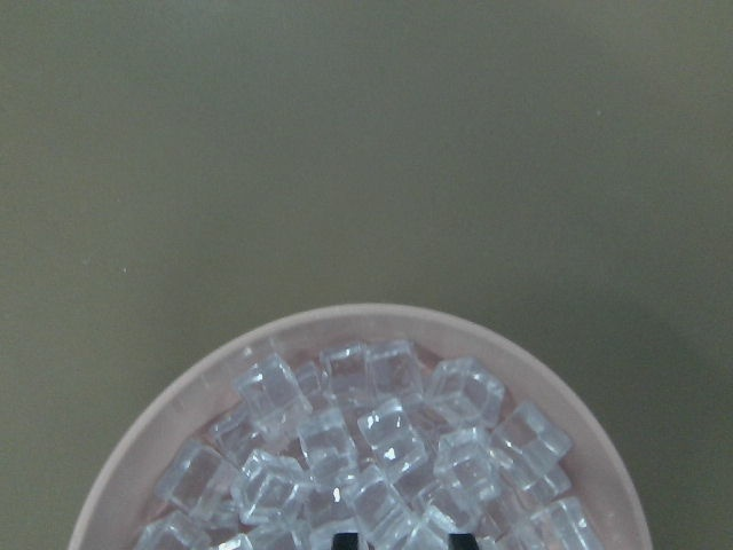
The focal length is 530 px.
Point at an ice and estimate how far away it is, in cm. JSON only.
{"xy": [195, 484], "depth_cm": 21.5}
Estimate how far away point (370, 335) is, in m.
0.218
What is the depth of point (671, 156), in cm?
31.8
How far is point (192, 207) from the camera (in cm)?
28.2
